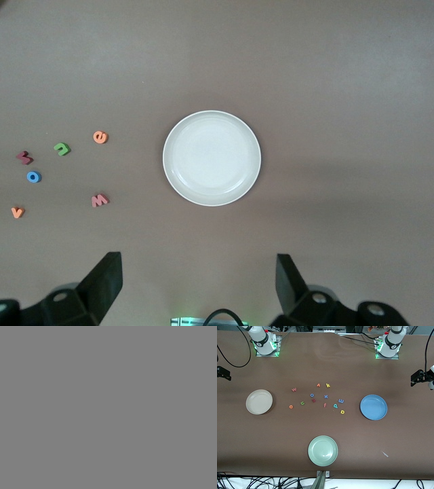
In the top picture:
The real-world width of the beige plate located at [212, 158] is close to 20 cm.
